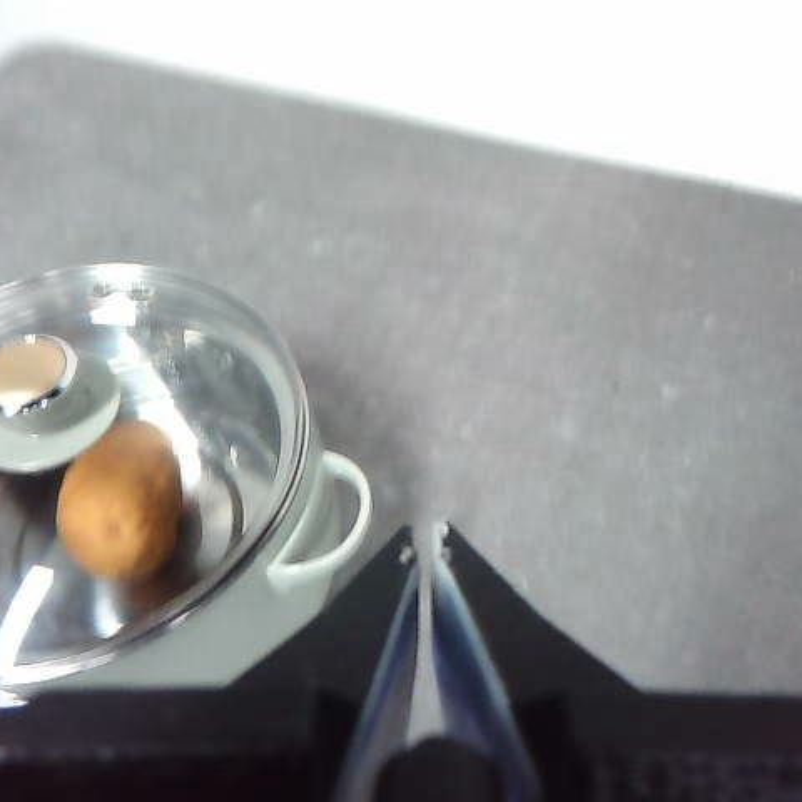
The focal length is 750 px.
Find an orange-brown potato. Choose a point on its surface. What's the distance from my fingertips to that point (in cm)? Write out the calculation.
Where the fingertips would meet: at (426, 544), depth ~ 13.4 cm
Orange-brown potato: at (121, 498), depth ~ 40.2 cm
Ahead = object depth - fingertip depth = 40.2 - 13.4 = 26.8 cm
Right of the fingertips ~ -16.3 cm
Down from the fingertips ~ 2.7 cm
Distance = sqrt(ahead**2 + right**2 + down**2) = sqrt(26.8**2 + (-16.3)**2 + 2.7**2) = 31.5 cm
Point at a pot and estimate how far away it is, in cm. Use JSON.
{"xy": [308, 553], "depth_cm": 37.6}
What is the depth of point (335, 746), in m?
0.063
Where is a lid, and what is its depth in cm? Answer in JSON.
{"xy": [199, 360], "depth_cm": 45.7}
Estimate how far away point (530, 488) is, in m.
0.523
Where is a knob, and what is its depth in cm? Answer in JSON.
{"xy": [34, 400], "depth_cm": 33.1}
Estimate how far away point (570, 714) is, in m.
0.056
